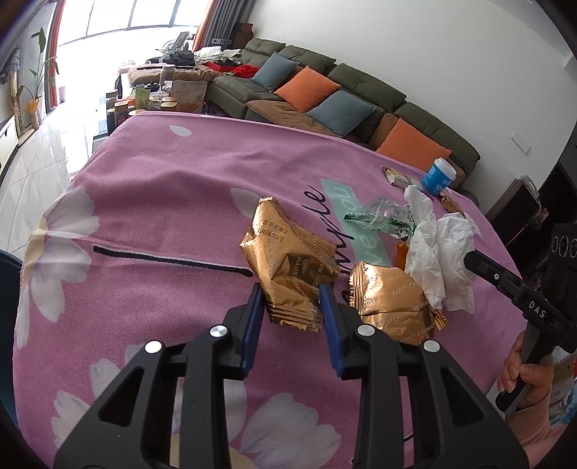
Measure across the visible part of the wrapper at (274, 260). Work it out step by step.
Real size ≈ 6.0 cm
Endpoints: (242, 250), (334, 280)
Apparent size = √((334 - 242)² + (280 - 250)²) = 97 px
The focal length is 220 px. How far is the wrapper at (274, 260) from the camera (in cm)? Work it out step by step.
Distance = focal length · real size / apparent size = 220 · 6.0 / 97 = 13.6 cm
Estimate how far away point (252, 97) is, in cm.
139.9
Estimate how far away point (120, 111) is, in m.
0.573
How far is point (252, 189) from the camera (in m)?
0.180
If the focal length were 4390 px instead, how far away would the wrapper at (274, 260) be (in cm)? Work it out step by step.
Distance = focal length · real size / apparent size = 4390 · 6.0 / 97 = 271.5 cm
